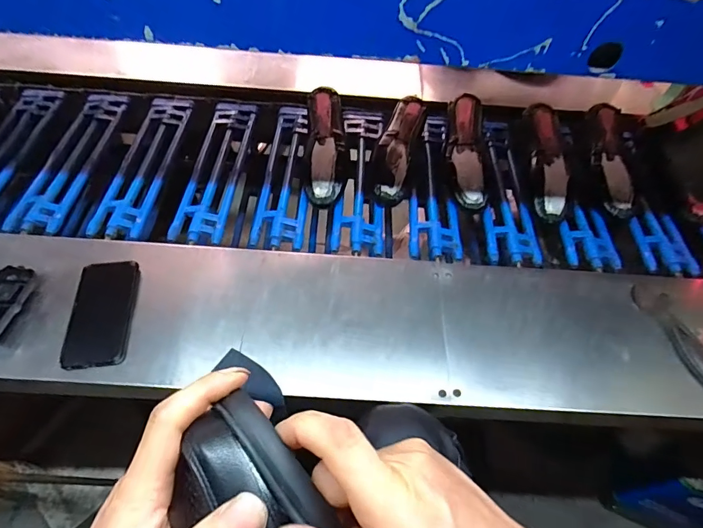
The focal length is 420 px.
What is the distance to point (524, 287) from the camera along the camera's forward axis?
2.265ft

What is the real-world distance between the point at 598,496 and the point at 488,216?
93.2 centimetres

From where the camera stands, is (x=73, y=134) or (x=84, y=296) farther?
(x=73, y=134)

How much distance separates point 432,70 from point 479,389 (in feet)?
2.72

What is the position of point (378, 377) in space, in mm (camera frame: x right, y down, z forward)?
(37, 153, 571)

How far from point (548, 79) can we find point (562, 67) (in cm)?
79.7

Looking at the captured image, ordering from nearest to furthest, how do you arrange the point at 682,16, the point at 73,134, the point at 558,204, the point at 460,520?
the point at 460,520 < the point at 682,16 < the point at 558,204 < the point at 73,134

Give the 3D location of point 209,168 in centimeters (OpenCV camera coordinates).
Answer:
(-29.0, -19.4, 85.9)

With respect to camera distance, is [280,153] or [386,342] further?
[280,153]

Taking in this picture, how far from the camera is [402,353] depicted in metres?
0.60

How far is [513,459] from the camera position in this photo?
1295 millimetres

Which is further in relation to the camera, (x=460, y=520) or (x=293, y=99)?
(x=293, y=99)

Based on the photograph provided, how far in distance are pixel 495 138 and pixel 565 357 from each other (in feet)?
1.82

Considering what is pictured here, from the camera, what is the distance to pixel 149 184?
32.14 inches

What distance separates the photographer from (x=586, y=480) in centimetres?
119.6

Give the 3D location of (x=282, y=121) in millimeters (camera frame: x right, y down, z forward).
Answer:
(-157, -323, 954)

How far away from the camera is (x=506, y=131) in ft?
3.22

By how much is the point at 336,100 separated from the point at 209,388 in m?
0.76

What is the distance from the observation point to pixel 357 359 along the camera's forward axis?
0.58 m

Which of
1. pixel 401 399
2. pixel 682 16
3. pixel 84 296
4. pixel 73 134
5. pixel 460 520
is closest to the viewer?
pixel 460 520

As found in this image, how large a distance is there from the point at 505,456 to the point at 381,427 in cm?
100.7

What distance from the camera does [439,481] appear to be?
0.19 meters

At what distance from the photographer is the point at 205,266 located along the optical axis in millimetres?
664
